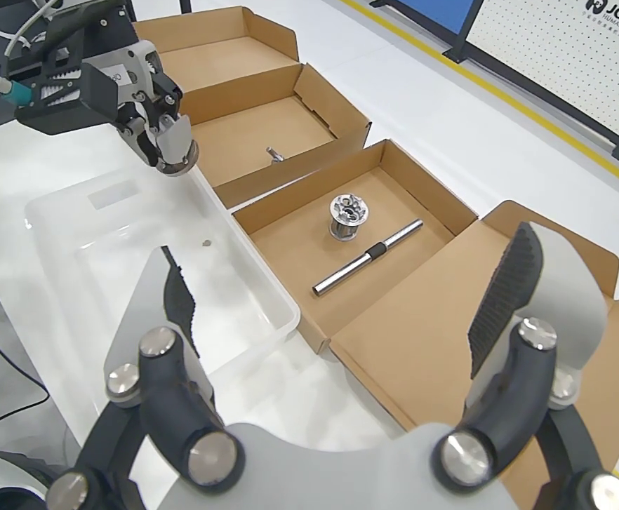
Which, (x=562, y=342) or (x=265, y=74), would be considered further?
(x=265, y=74)

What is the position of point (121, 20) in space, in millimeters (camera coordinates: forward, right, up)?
(282, -166, 201)

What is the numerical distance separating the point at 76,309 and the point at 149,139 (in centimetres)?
22.1

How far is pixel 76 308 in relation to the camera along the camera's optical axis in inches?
17.50

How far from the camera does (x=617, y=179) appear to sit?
1330 mm

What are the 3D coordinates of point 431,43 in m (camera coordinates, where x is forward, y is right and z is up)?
(1.714, 0.681, 1.201)

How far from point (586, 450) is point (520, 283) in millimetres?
37

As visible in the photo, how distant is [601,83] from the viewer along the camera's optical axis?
1.361 m

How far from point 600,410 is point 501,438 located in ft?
1.231

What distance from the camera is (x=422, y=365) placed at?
15.09 inches

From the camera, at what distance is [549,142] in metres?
1.392

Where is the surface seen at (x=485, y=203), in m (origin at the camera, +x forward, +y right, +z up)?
(1.135, 0.624, 0.173)

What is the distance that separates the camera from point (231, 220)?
0.410 meters

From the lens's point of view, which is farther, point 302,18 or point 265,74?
point 302,18

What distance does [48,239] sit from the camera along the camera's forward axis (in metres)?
0.475

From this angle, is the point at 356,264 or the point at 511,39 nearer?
the point at 356,264

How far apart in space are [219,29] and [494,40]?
1.627m

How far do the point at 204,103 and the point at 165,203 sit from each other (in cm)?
21.7

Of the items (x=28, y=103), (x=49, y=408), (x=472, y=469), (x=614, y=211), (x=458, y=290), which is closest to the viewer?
(x=472, y=469)

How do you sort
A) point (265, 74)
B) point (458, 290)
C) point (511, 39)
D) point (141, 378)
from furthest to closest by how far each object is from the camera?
point (511, 39)
point (265, 74)
point (458, 290)
point (141, 378)

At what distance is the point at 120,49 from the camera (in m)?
0.297

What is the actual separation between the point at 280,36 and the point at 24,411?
3.302 feet

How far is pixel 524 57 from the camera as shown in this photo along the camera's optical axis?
1.518 metres
